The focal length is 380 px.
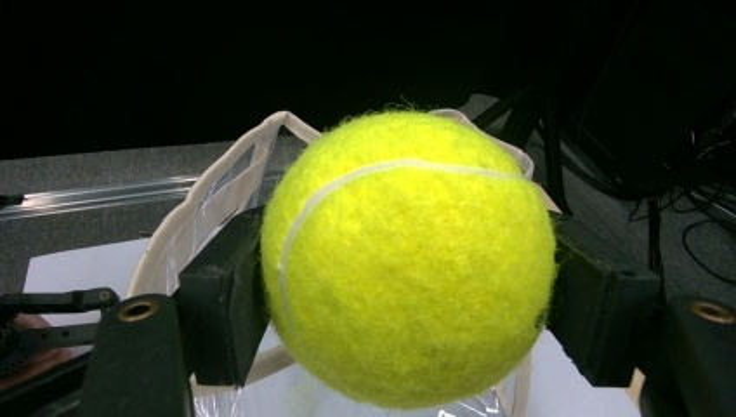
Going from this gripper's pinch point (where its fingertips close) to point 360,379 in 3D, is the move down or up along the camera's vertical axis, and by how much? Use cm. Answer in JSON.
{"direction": "down", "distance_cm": 2.6}

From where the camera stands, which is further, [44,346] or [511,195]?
[44,346]

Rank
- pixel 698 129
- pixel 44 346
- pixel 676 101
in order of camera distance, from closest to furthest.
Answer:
pixel 44 346
pixel 676 101
pixel 698 129

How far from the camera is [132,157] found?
136.6 centimetres

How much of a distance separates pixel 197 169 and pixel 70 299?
122.5cm

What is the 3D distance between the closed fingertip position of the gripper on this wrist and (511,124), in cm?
153.3

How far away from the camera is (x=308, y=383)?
0.32 meters

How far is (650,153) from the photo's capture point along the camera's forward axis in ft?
4.40

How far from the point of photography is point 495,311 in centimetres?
7.0

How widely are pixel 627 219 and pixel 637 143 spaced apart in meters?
0.28

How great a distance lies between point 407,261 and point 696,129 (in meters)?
1.74

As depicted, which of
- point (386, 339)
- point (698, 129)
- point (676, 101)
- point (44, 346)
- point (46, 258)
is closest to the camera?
point (386, 339)

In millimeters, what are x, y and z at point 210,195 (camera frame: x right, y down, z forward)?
(-96, -8, 232)

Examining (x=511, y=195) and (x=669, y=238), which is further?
(x=669, y=238)

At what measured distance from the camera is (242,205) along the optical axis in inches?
10.37

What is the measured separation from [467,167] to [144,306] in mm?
64

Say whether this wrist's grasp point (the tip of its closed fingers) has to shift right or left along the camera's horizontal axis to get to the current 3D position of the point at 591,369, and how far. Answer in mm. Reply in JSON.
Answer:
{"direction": "right", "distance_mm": 36}

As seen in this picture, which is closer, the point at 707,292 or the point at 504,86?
the point at 707,292

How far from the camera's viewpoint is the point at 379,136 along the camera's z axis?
0.249 feet

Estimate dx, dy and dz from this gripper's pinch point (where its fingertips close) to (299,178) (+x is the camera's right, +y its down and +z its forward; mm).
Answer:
(-23, -15, -36)

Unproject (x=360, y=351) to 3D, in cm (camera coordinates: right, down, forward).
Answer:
(-0.1, 2.7, 7.1)

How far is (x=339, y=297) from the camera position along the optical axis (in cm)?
7.0

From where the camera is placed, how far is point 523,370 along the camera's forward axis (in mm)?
278

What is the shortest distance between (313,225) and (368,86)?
4.460 ft

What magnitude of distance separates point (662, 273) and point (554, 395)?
1.24 m

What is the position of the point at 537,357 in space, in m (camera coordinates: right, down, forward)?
(0.160, 0.138, 0.350)

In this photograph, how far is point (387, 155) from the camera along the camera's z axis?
0.07 meters
